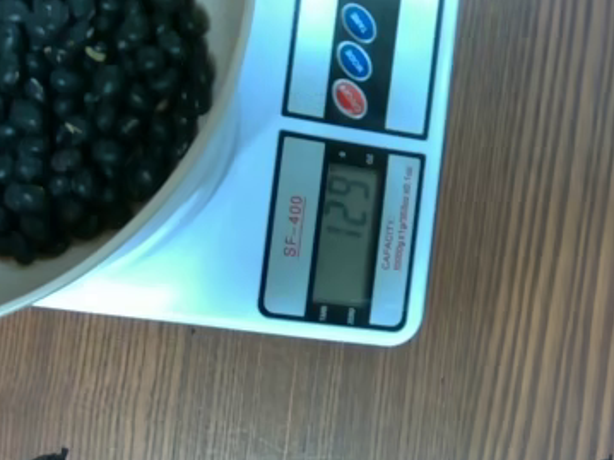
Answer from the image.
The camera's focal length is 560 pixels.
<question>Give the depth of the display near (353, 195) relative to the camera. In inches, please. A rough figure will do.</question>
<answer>8 inches or so.</answer>
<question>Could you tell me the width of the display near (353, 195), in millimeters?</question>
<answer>Close to 20 millimeters.</answer>
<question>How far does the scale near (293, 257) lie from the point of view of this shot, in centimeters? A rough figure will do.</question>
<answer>20 centimeters from the camera.</answer>
